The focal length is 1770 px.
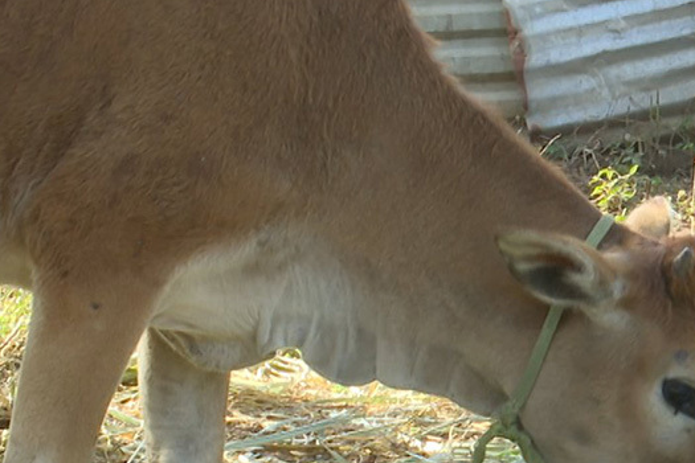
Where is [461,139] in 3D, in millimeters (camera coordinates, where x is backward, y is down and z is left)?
(-4440, -228, -280)

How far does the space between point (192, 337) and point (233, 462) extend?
1625 millimetres

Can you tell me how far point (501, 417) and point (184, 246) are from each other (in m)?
0.89

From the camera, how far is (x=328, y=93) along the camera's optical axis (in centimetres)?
436

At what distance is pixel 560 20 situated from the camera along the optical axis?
31.7ft

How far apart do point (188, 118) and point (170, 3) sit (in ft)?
0.98

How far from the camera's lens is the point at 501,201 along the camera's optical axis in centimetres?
441

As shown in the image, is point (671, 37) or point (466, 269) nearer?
point (466, 269)

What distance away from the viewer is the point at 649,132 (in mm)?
9691

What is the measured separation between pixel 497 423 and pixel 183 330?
0.82 m

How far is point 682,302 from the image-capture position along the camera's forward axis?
427 cm

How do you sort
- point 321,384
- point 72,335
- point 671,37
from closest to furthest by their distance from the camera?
point 72,335
point 321,384
point 671,37

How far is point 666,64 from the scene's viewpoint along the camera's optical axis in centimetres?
970

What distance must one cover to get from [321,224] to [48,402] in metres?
0.80

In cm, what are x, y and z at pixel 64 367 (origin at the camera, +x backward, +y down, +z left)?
(-415, 32, 67)

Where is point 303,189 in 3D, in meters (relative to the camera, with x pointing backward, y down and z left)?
(-4.34, -0.10, 0.11)

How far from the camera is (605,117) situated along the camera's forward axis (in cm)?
969

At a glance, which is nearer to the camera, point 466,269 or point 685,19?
point 466,269

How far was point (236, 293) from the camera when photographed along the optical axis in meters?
4.40

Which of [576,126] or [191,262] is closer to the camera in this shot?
[191,262]

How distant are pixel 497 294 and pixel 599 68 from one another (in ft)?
18.0

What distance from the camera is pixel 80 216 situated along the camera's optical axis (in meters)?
4.14

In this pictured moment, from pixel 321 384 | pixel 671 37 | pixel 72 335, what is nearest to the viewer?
pixel 72 335
